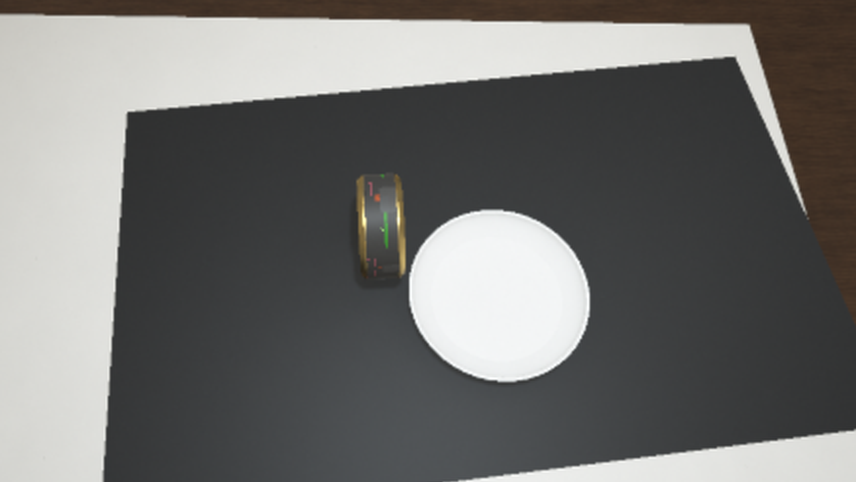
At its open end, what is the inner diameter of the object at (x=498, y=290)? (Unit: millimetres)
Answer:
142
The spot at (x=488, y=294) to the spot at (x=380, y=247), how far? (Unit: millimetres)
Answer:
114
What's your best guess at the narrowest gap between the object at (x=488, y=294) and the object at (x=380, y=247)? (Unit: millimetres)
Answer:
6
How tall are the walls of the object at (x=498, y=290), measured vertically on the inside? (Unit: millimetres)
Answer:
14
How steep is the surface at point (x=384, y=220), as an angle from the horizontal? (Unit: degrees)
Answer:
20
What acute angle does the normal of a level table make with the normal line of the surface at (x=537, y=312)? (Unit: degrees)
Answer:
0
